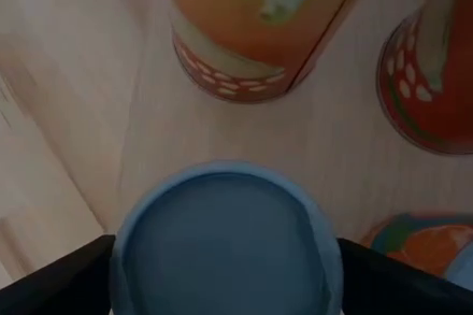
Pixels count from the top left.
- How much left-right adjustment before the fingers are lined up with the grey-blue-topped can near (224, 272)? Roughly is fine. Say it as you would aloud.
- Left three millimetres.
